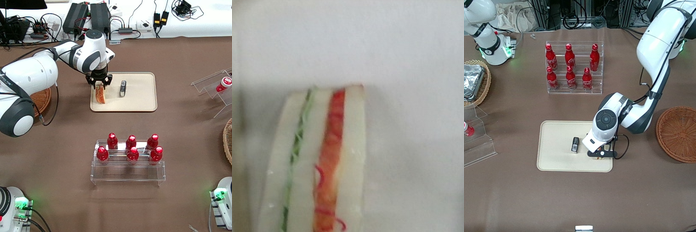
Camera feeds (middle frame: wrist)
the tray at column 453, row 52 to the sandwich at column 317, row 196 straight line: 12.9 cm.
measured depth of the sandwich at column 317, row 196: 14.2 cm.
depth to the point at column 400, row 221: 22.6 cm.
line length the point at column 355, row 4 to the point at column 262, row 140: 10.3 cm.
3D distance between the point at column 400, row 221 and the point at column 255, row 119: 12.0 cm.
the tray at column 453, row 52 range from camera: 21.1 cm.
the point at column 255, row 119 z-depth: 21.2 cm.
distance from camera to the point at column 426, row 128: 21.7 cm.
